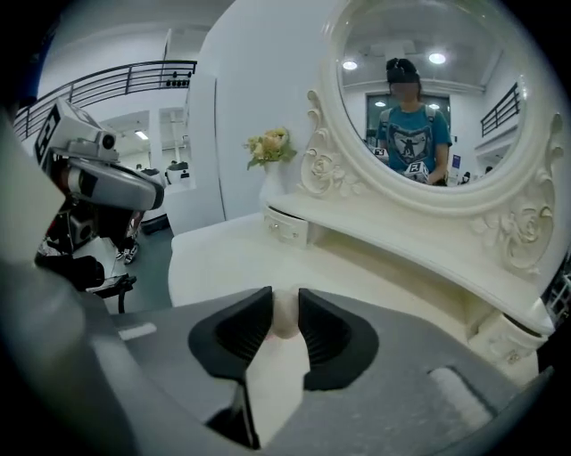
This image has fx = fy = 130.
the surface at (253, 158) depth (from camera)	44.7 cm
the surface at (346, 104) distance from viewpoint	26.1 cm
the surface at (243, 120) distance to camera	66.3 cm
the surface at (215, 191)/the surface at (271, 346) closer to camera	The surface at (271, 346)
sensor-to-surface at (324, 206) distance	34.0 cm
3D distance between the surface at (243, 120) and the surface at (297, 168)	54.1 cm
the surface at (297, 168) distance to camera	46.8 cm
